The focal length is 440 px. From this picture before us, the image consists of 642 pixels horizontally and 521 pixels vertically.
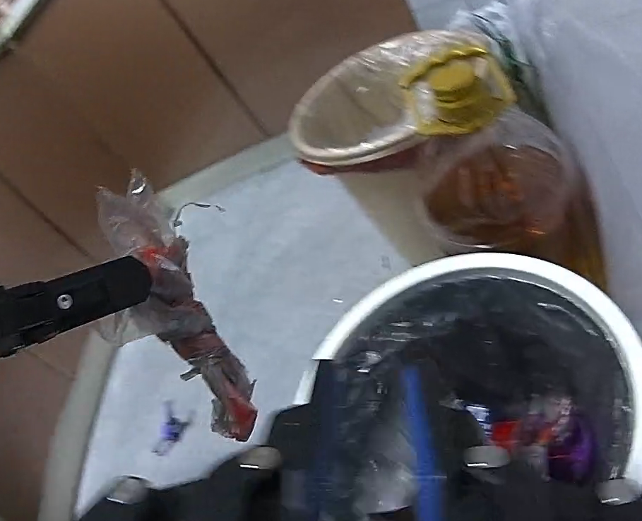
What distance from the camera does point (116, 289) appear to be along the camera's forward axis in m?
0.143

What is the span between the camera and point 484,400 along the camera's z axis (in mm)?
383

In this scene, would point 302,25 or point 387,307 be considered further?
point 302,25

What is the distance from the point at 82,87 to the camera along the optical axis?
3.144 feet

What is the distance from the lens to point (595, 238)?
380 millimetres

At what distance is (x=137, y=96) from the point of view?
3.201 ft

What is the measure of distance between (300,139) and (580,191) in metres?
0.337

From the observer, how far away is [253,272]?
901 mm

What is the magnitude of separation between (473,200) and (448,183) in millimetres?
37

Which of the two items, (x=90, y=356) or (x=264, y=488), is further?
(x=90, y=356)

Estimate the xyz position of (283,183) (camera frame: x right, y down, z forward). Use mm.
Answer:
(-93, -188, 1054)

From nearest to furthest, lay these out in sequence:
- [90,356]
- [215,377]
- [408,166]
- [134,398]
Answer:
1. [215,377]
2. [408,166]
3. [134,398]
4. [90,356]

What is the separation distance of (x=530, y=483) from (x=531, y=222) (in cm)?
34.9

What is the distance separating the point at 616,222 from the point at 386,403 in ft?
0.799

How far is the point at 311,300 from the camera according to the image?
2.514 ft

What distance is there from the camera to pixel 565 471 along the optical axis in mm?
305

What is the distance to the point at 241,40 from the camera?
2.747ft

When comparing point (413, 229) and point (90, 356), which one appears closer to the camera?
point (413, 229)

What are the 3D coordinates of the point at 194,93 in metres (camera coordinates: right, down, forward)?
(-0.308, -0.394, 0.957)

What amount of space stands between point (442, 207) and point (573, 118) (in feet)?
0.528

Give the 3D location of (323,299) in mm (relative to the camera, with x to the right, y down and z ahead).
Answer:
(3, 67, 750)

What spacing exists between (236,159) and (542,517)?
113.1 centimetres

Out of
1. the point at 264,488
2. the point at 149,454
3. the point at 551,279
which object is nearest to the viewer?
the point at 264,488
